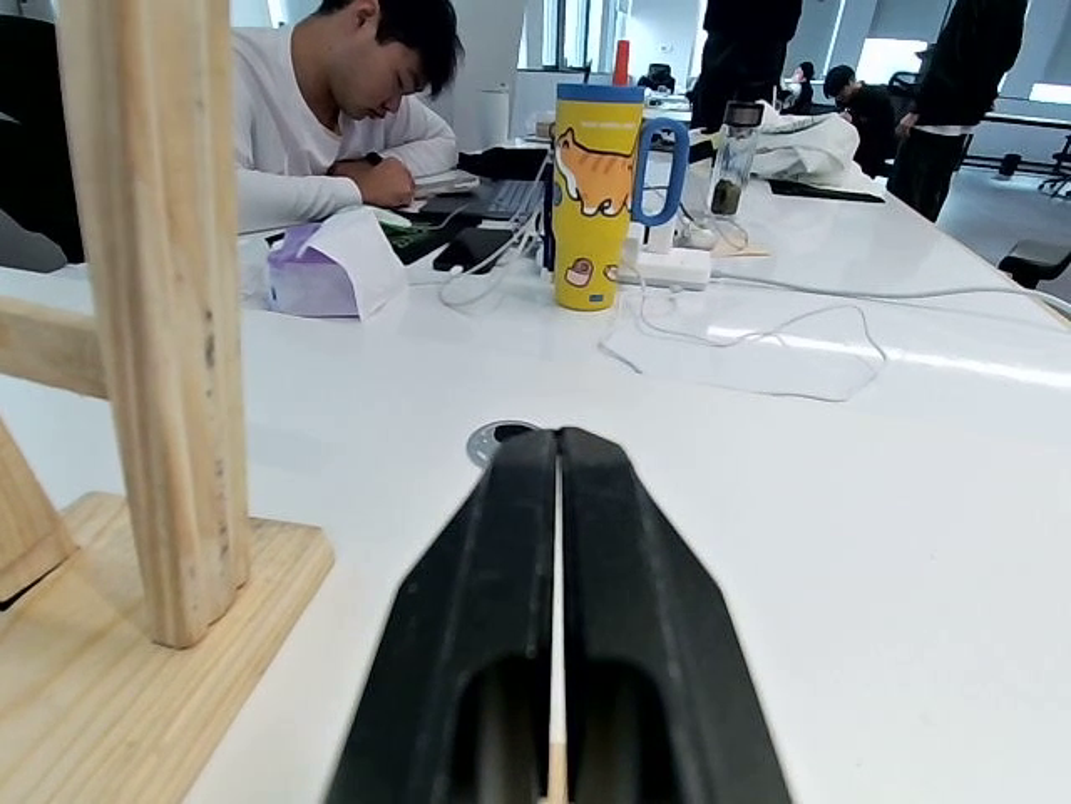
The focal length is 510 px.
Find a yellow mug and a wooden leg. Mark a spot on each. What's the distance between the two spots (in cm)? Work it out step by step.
Yellow mug: at (604, 138), depth ≈ 47.0 cm
Wooden leg: at (146, 62), depth ≈ 11.3 cm
Difference in the image plane ≈ 23.4 cm
Depth difference = 47.0 - 11.3 = 35.7 cm
Total distance = sqrt(difference in the image plane^2 + depth difference^2) = sqrt(23.4^2 + 35.7^2) = 42.7 cm
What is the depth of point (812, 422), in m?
0.390
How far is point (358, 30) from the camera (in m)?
0.881
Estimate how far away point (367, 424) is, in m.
0.367
